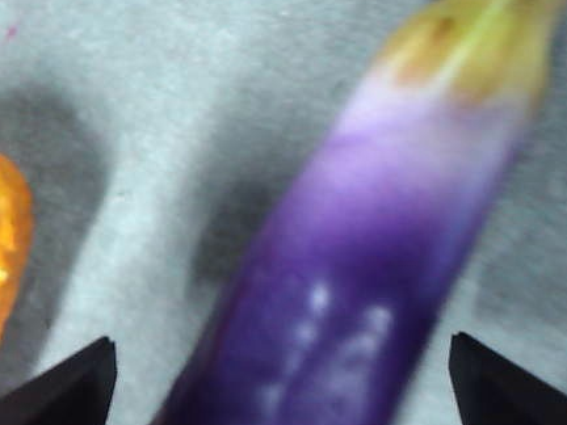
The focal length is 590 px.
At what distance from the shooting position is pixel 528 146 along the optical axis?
0.421 ft

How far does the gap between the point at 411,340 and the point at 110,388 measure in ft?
0.199

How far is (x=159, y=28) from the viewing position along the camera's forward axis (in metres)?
0.135

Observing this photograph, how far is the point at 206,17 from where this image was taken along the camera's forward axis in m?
0.133

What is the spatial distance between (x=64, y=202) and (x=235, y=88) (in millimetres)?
50

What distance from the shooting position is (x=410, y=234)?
10.4cm

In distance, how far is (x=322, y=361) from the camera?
10.2cm

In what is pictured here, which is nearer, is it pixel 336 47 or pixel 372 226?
pixel 372 226

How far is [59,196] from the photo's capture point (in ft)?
0.469

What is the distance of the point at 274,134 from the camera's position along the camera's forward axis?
135 millimetres

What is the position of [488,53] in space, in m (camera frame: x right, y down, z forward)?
(0.037, -0.029, 0.106)

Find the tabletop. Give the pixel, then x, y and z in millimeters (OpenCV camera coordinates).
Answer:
[180, 43], at (-23, -38, 135)

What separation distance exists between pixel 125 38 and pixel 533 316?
11.2 cm

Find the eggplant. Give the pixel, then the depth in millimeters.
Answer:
(337, 332), 102 millimeters

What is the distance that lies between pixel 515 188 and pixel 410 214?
0.039m

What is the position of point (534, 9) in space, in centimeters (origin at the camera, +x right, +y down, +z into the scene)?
(4.7, -3.8, 11.0)

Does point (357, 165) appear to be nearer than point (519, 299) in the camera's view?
Yes

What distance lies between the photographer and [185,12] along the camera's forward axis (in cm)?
13.4
